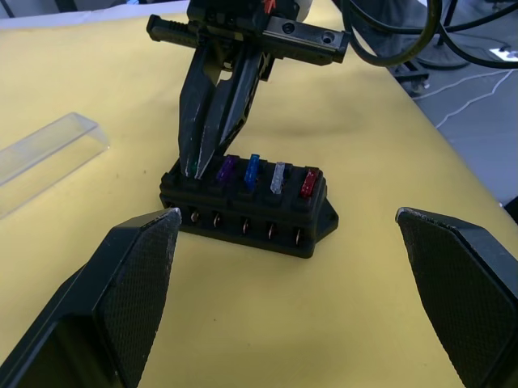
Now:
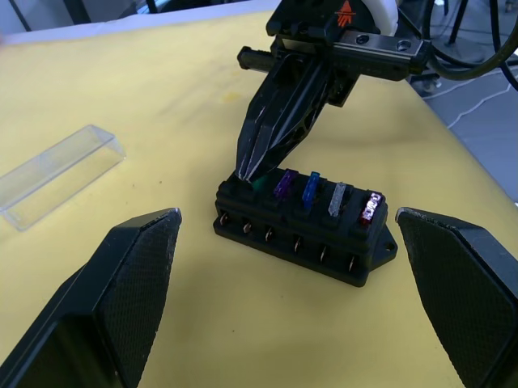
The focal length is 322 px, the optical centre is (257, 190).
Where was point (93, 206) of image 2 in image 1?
[74, 195]
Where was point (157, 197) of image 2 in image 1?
[140, 187]
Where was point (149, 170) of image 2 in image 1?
[133, 159]
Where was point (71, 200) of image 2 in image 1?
[52, 189]
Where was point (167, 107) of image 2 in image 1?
[153, 97]
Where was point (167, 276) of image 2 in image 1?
on the gripper
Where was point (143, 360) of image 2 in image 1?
on the gripper
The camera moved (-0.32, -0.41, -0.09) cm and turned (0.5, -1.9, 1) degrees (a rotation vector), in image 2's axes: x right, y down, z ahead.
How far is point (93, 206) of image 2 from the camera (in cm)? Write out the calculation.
Same point in image 1: (74, 195)
Lens distortion: small
With the camera's turn undone = (74, 195) rotated by (-0.5, 1.9, -1) degrees = (88, 201)
Disparity in x = 88 − 93 = -5 px, too small to triangulate
Depth by eye ≈ 22.7 cm
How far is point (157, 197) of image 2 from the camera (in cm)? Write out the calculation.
Same point in image 1: (140, 187)
Lens distortion: small
With the camera's turn undone = (140, 187) rotated by (-0.5, 1.9, -1) degrees = (152, 192)
Disparity in x = 152 − 157 = -5 px, too small to triangulate
Depth by eye ≈ 22.4 cm
